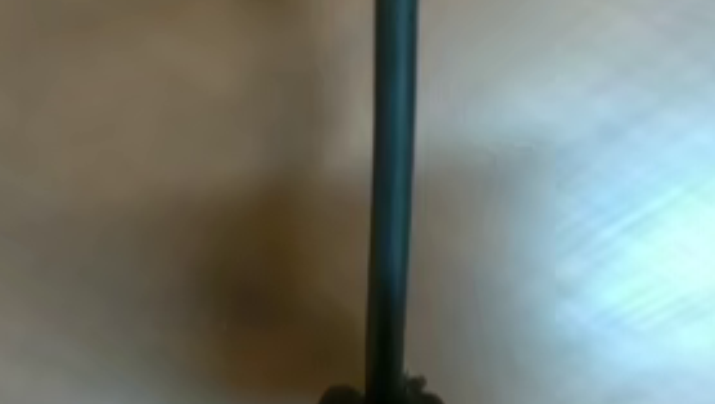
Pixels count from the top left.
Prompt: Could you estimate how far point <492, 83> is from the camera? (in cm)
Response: I'd say 10.3 centimetres.

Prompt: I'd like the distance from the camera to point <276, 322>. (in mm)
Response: Around 108 millimetres.

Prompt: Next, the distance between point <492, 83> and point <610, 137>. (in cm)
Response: ~1.7 centimetres

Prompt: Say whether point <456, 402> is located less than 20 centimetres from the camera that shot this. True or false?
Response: True

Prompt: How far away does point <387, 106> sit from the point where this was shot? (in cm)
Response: 9.3 centimetres from the camera.

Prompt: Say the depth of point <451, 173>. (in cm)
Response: About 10.5 centimetres from the camera.

